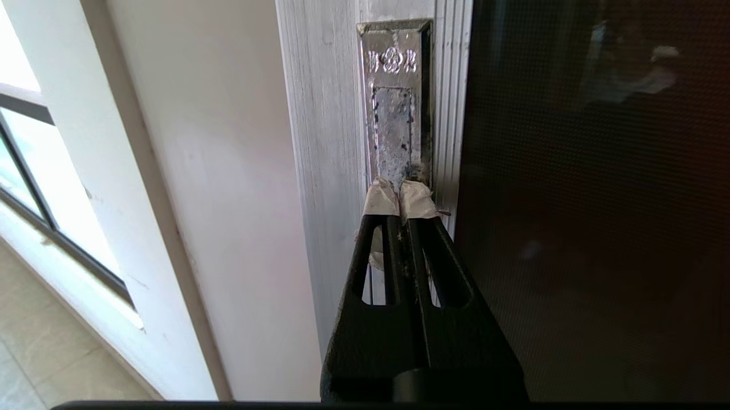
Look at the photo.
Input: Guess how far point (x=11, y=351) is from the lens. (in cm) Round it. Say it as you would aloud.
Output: One hundred seventy-eight centimetres.
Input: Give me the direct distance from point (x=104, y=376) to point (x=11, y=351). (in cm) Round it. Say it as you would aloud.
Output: Sixty centimetres.
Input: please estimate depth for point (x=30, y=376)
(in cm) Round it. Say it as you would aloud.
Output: One hundred sixty-six centimetres.
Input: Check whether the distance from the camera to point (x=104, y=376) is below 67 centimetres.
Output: No.
